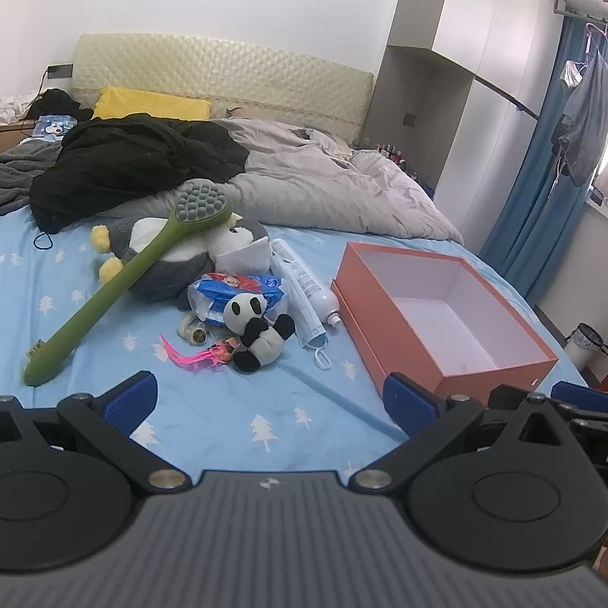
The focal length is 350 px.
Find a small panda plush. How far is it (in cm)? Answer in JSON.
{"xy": [262, 340], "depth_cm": 48.9}
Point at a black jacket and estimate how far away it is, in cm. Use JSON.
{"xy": [114, 161], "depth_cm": 67.3}
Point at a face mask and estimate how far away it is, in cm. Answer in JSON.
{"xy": [309, 330], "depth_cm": 55.3}
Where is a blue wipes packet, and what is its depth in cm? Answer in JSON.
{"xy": [213, 290], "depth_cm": 52.8}
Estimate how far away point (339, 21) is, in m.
1.69
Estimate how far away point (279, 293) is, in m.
0.55
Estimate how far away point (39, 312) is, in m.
0.48
